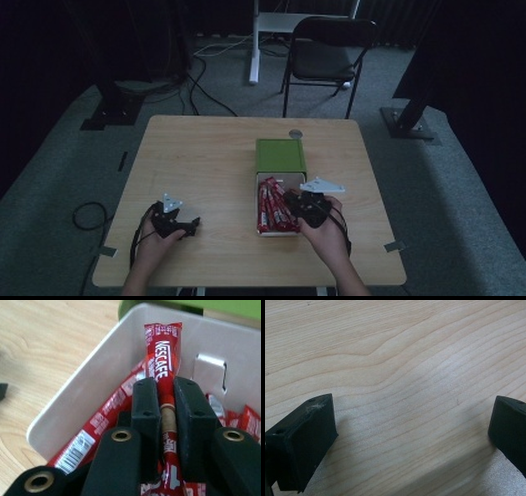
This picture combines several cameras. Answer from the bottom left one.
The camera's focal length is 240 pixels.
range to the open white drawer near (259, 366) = 0.171 m
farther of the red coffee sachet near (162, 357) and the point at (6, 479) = the point at (6, 479)
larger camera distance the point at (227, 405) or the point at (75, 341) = the point at (75, 341)
